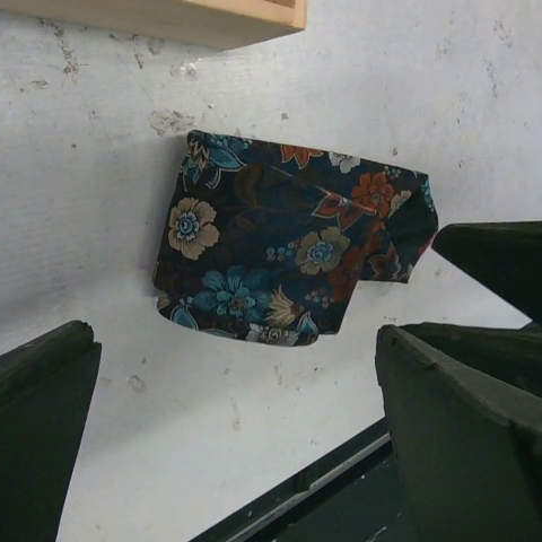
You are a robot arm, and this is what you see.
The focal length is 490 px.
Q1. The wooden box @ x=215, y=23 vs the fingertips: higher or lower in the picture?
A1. higher

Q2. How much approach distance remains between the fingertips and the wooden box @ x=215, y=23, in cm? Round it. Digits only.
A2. 10

